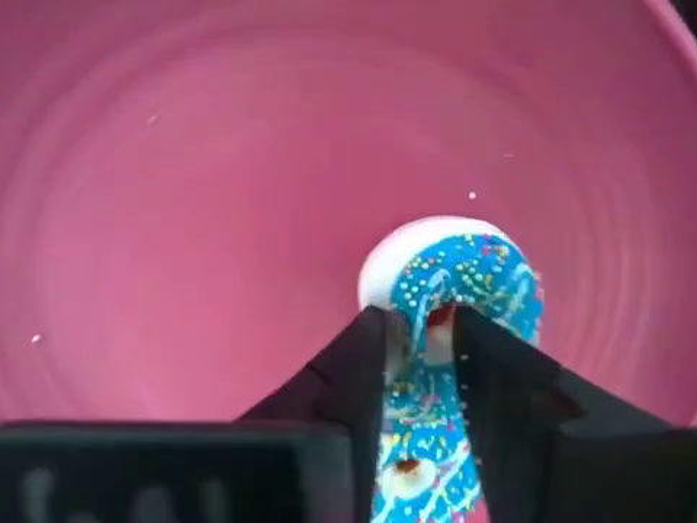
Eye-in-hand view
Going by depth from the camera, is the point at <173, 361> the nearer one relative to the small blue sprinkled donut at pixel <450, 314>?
no
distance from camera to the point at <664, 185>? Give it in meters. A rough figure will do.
0.10 m
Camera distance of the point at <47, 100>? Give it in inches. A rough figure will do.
4 in
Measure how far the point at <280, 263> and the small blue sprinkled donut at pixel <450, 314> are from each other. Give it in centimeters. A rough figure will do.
4 cm
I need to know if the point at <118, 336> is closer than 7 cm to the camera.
no
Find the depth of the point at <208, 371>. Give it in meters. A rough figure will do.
0.12 m
